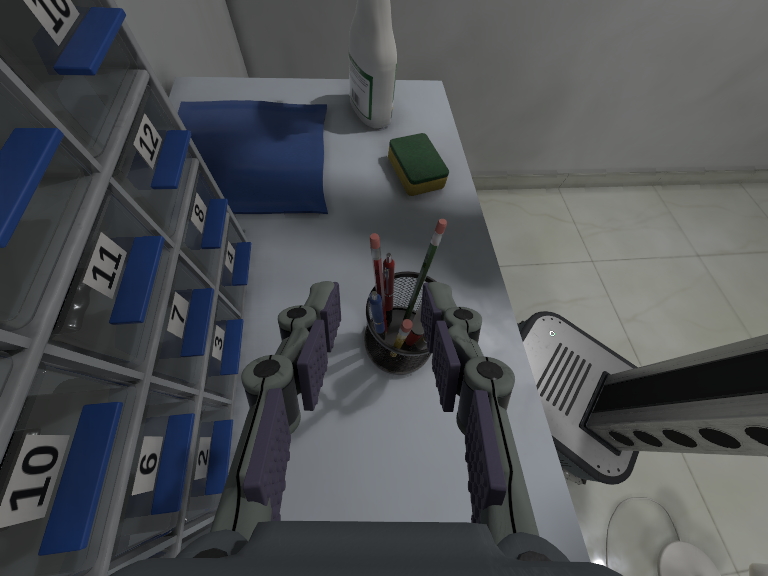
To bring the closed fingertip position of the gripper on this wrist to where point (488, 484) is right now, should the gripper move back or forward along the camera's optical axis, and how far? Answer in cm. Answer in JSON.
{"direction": "back", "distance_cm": 7.5}

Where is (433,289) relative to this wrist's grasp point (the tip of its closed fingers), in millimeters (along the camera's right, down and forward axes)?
(24, -14, 2)

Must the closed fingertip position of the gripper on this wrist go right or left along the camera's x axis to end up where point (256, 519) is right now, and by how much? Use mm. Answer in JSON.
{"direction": "left", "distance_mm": 25}

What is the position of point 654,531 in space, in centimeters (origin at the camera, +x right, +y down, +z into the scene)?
(92.6, 83.3, 104.6)

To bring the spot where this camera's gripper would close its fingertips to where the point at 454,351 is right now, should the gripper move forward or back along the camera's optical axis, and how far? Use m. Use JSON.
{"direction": "back", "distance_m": 0.036}

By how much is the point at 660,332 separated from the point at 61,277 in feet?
6.19

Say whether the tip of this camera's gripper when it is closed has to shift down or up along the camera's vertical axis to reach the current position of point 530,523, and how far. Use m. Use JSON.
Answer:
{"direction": "down", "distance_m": 0.034}

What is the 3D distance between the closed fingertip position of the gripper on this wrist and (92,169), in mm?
174

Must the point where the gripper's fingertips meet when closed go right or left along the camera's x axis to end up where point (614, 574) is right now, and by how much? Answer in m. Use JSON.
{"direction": "right", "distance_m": 0.032}

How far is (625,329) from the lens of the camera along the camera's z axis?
137.9 centimetres

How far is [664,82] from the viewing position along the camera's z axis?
4.106 ft

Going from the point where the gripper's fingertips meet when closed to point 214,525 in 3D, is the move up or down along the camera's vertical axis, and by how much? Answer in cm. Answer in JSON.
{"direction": "down", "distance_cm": 3.4}

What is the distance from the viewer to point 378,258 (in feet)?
0.78

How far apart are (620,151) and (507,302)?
5.638ft

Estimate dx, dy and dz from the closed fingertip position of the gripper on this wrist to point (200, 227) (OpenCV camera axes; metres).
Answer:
(-0.161, -0.069, 0.132)

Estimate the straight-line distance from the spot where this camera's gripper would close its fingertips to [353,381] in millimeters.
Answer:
226

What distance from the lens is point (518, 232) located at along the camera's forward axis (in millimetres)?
1582

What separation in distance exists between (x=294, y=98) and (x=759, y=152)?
2.52 metres

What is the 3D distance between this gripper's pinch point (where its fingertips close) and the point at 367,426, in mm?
228

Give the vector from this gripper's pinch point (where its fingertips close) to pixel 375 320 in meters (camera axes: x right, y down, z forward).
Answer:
(-0.006, 0.015, 0.138)
